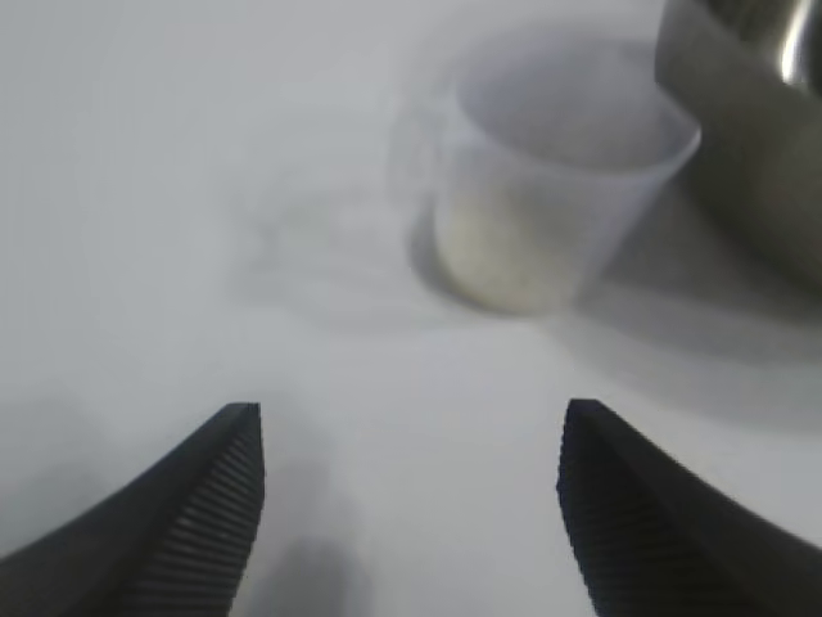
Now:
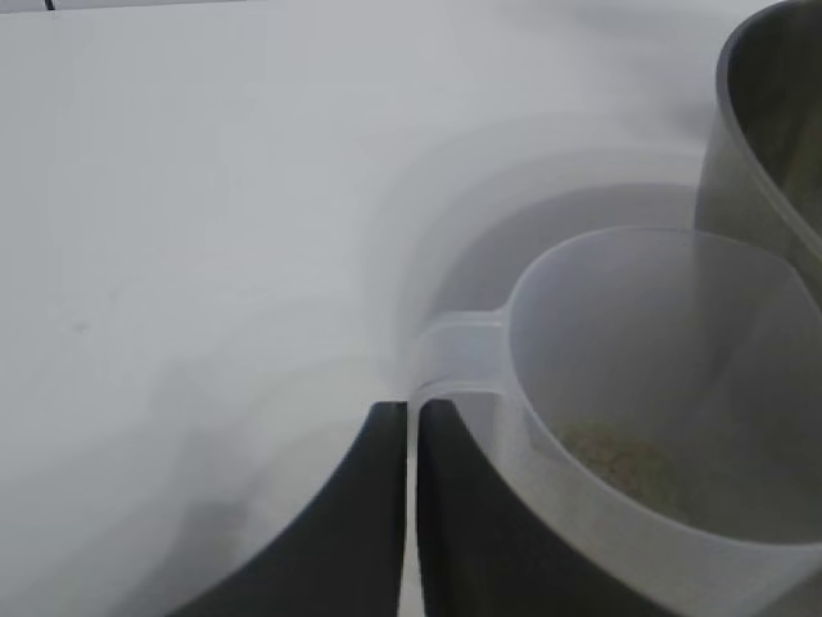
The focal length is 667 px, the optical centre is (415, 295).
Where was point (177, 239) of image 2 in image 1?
[251, 69]
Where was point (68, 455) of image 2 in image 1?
[187, 197]
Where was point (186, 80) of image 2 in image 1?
out of view
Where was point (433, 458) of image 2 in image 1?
on the gripper
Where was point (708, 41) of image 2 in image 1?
out of view
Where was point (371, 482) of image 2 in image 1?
on the gripper
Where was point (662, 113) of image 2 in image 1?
out of view
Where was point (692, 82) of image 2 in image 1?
out of view
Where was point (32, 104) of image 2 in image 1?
out of view
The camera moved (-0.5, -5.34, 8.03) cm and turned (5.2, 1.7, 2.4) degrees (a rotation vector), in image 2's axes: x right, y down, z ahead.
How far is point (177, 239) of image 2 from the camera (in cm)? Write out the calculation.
In image 1: (251, 69)
Lens distortion: small
With the camera's turn undone = (251, 69) rotated by (-5.2, -1.7, -2.4) degrees = (226, 140)
Disparity in y = 140 - 239 = -99 px
Pixels from centre = 140 - 295 = -155 px
Depth = (focal length · move down - pixels from centre · move ahead) / disparity = (667 · (-5.34) - (-155) · 8.03) / (-99) = (-3561.78 - (-1244.65)) / (-99) = -2317.13 / (-99) = 23.4 cm
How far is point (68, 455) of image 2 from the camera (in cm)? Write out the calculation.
In image 1: (187, 197)
Lens distortion: small
With the camera's turn undone = (187, 197) rotated by (-5.2, -1.7, -2.4) degrees = (164, 267)
Disparity in y = 267 - 455 = -188 px
Pixels from centre = 267 - 295 = -28 px
Depth = (focal length · move down - pixels from centre · move ahead) / disparity = (667 · (-5.34) - (-28) · 8.03) / (-188) = (-3561.78 - (-224.84)) / (-188) = -3336.94 / (-188) = 17.7 cm
